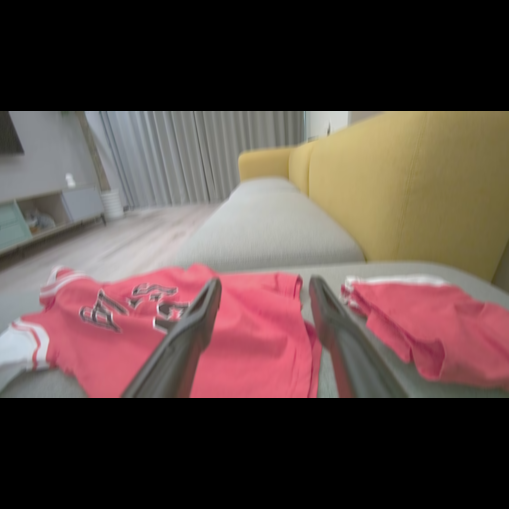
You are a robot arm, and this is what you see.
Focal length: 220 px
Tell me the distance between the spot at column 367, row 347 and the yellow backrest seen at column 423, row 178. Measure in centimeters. 53.5 cm
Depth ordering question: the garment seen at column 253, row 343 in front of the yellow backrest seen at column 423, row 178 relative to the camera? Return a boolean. true
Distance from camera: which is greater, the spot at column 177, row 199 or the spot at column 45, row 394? the spot at column 177, row 199
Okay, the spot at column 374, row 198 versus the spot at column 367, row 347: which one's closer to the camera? the spot at column 367, row 347
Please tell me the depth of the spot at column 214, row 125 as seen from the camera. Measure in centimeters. 326.1 cm
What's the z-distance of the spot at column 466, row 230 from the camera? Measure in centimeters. 47.3 cm
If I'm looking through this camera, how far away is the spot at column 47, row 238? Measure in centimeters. 245.6 cm
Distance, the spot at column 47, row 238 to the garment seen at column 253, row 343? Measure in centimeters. 320.5 cm
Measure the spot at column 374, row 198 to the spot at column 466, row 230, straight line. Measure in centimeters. 21.4 cm
